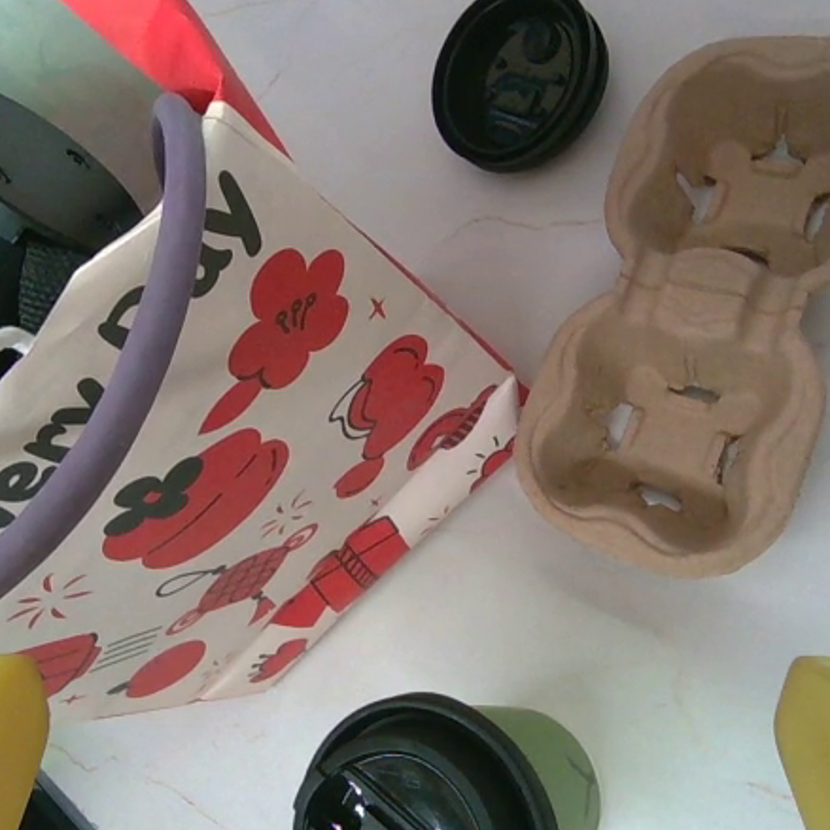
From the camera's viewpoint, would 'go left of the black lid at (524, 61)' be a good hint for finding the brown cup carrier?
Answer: no
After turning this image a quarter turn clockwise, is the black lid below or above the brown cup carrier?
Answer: above
